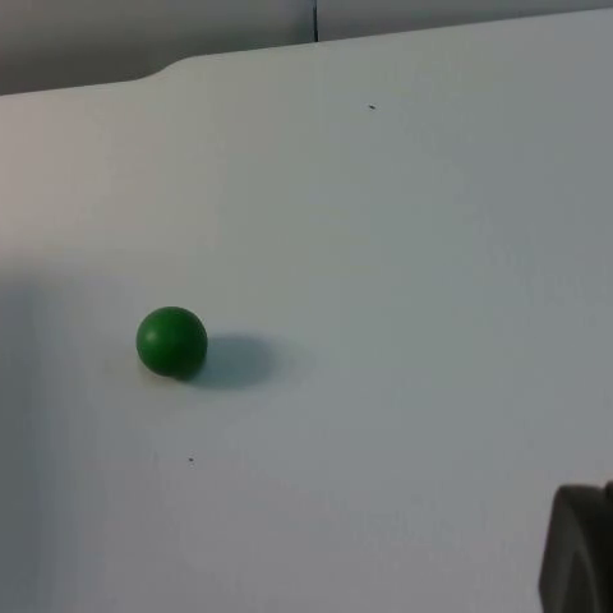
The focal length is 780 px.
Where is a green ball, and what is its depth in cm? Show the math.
Location: (171, 337)
Opposite edges: (136, 335), (205, 348)
Apparent size = √((205 - 136)² + (348 - 335)²) = 70 px
Real size ≈ 4.1 cm
Distance = focal length × real size / apparent size = 780 × 4.1 / 70 = 45.7 cm
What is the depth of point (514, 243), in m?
0.549
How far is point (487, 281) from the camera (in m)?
0.526
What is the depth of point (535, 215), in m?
0.568
